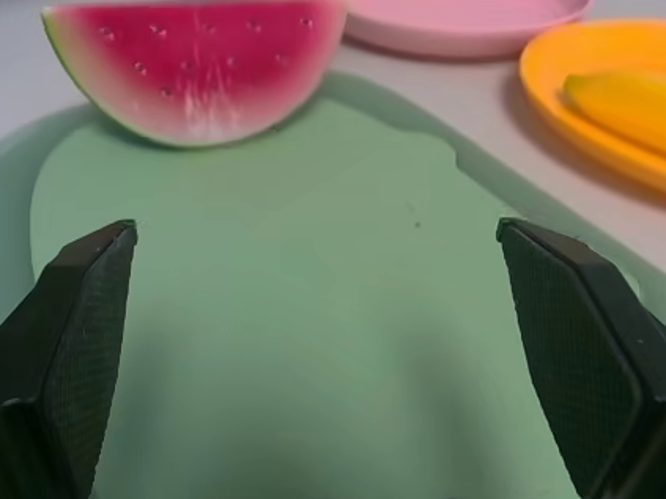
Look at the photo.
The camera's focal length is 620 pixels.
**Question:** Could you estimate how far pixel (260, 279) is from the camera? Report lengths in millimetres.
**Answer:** About 221 mm

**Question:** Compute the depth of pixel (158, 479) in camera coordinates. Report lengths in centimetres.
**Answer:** About 16.2 cm

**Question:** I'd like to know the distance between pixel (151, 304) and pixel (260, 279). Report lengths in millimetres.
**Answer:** About 39 mm

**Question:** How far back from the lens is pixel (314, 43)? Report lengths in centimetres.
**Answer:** About 27.9 cm

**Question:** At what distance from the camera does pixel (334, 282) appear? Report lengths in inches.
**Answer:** About 8.8 in

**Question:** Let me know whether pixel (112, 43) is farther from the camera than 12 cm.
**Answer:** Yes

